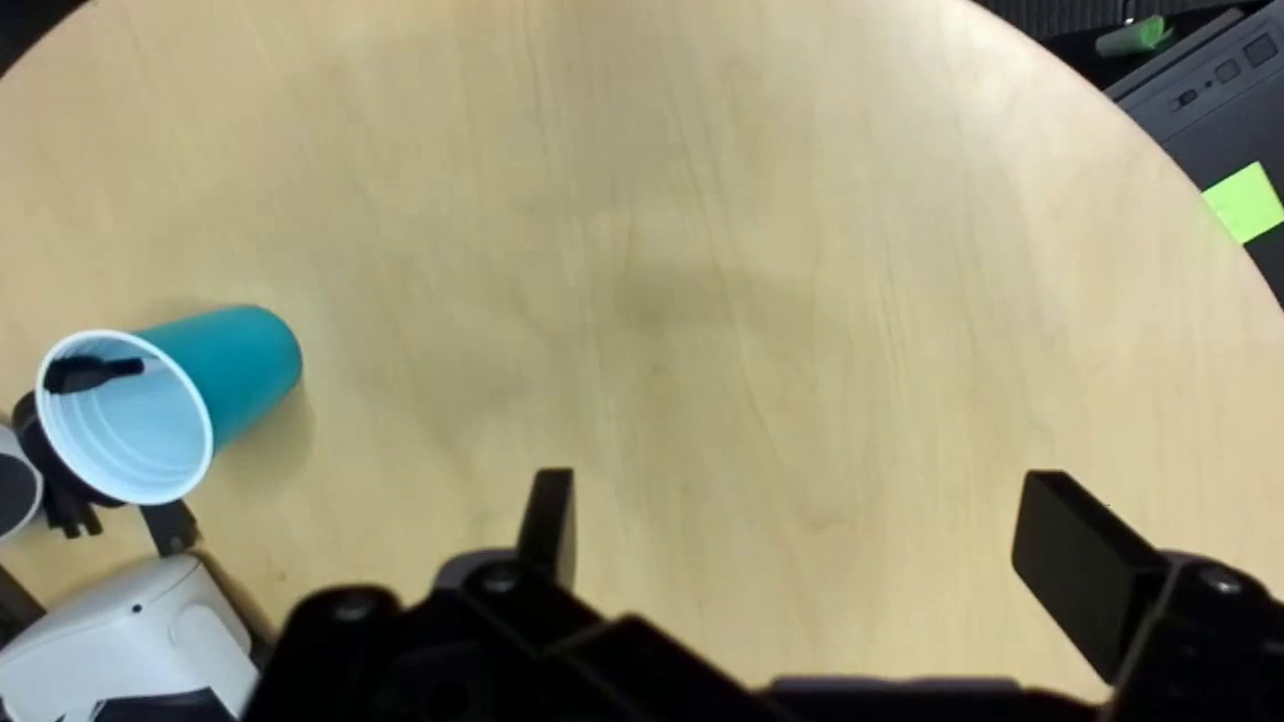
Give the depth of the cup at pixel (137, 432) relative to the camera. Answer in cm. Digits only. 46.9
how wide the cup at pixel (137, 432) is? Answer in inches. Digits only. 3.5
